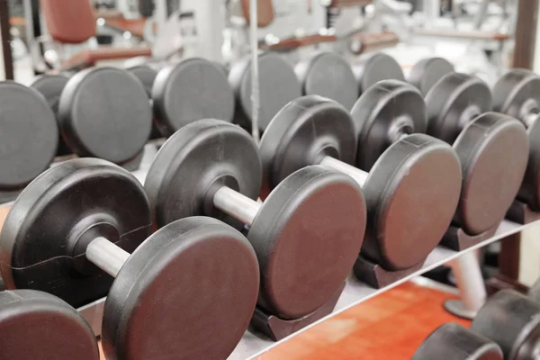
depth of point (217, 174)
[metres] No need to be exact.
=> Looks like 1.21 m.
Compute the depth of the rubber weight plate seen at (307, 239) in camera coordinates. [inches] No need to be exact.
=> The camera is 42 in from the rubber weight plate seen at (307, 239).
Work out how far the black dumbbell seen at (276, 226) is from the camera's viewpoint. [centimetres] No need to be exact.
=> Roughly 103 cm from the viewpoint.
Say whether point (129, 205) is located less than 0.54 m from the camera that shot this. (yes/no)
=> No
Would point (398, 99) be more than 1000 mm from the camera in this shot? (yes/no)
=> Yes
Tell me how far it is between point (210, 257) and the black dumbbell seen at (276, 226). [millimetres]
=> approx 110 mm
